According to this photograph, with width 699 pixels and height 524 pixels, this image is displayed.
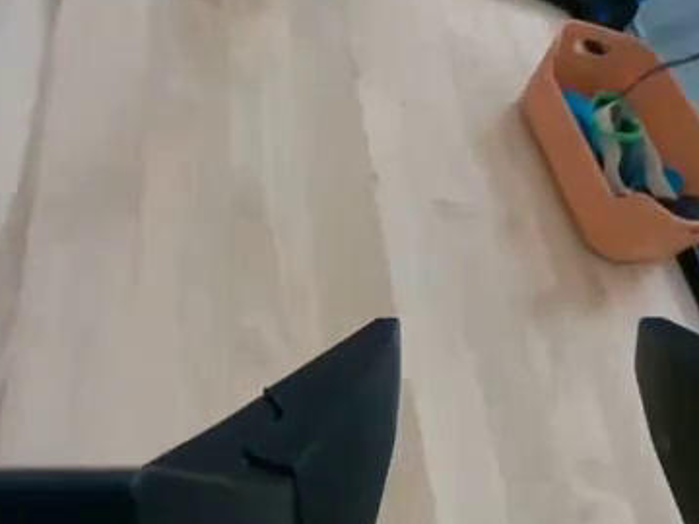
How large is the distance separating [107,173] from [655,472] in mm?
371

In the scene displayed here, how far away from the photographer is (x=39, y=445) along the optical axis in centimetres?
26.9

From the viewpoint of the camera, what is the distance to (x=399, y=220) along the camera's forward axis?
40.7 cm

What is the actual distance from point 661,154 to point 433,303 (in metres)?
0.308

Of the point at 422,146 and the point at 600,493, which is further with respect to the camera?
the point at 422,146

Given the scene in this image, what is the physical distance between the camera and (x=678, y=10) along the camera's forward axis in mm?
3268

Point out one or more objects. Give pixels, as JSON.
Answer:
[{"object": "rubber bands", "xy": [626, 138]}]

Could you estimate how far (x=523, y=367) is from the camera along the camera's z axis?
0.388 meters

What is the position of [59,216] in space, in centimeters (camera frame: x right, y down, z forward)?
(-13.3, -2.2, 31.8)

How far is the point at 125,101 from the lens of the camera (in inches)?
14.40

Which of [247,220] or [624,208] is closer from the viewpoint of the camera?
[247,220]

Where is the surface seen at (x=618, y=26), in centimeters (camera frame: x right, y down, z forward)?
(30.9, -27.3, 67.9)

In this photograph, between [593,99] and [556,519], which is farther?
[593,99]

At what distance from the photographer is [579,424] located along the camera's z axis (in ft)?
1.261

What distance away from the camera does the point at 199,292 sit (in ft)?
1.073

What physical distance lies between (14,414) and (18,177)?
0.369 feet

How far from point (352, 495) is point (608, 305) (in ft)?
1.381

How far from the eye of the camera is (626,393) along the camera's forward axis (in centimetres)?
41.6
